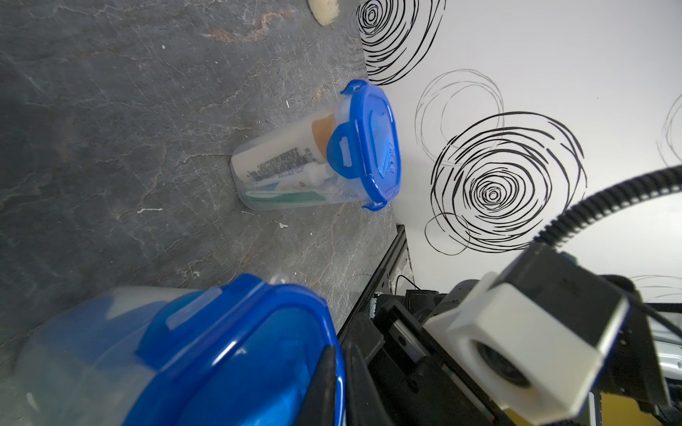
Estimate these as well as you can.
horizontal and vertical TCP correction for the blue lid located at (229, 350) ... Left: 29 millimeters and up: 30 millimeters
camera depth of the blue lid located at (229, 350) ... 63 millimeters
